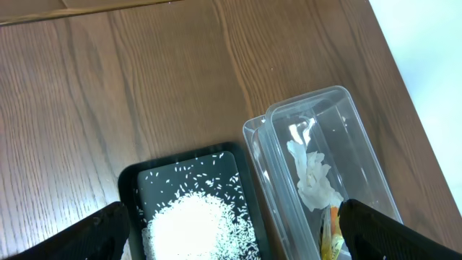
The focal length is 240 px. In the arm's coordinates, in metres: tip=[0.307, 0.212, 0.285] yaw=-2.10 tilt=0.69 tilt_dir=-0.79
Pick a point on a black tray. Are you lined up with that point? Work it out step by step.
Black tray: at (132, 183)
Going straight down, the gripper lands at: (194, 187)
Error right in the image ~ -0.094 m
Error up in the image ~ 0.005 m
Image right, in the arm's axes = (cos(yaw), sin(yaw)) = (cos(-2.10), sin(-2.10)) = (-0.505, -0.863)
Image up, in the arm's axes = (-sin(yaw), cos(yaw)) = (0.863, -0.505)
Move = error right * image right + error up * image up = -0.094 * (-0.505, -0.863) + 0.005 * (0.863, -0.505) = (0.052, 0.079) m
Goal = tip + move = (0.307, 0.212) + (0.052, 0.079) = (0.359, 0.291) m
Distance to move = sqrt(0.052**2 + 0.079**2) = 0.095 m
Lined up (within 0.02 m)? 0.095 >= 0.02, so no
